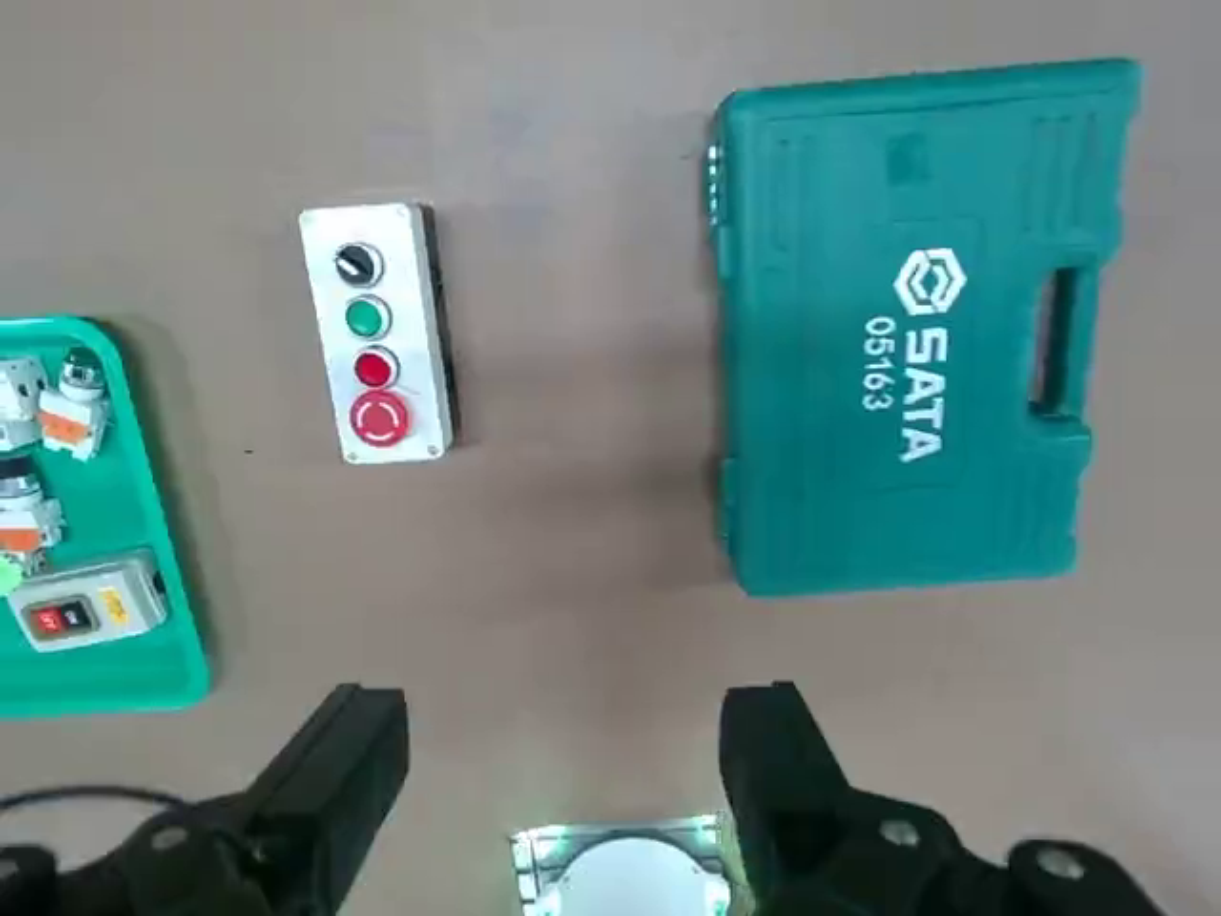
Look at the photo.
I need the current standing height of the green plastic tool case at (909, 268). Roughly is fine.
74 millimeters
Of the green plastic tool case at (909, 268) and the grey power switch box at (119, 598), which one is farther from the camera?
the grey power switch box
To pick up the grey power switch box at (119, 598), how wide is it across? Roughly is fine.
62 millimeters
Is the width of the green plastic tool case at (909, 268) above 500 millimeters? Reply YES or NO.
NO
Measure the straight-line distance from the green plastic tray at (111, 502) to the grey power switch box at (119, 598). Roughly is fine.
81 millimeters
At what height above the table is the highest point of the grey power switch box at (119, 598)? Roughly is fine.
54 millimeters
